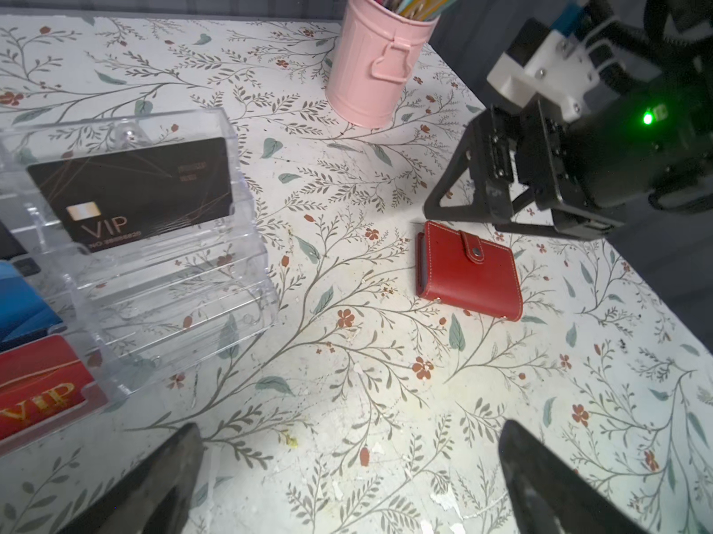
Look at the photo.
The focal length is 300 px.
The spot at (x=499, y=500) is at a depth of 23 cm.
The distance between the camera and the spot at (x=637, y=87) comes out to 17 cm.
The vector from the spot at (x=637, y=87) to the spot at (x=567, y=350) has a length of 24 cm.
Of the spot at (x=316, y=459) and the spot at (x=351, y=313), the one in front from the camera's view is the spot at (x=316, y=459).
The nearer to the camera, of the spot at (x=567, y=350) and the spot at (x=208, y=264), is the spot at (x=208, y=264).
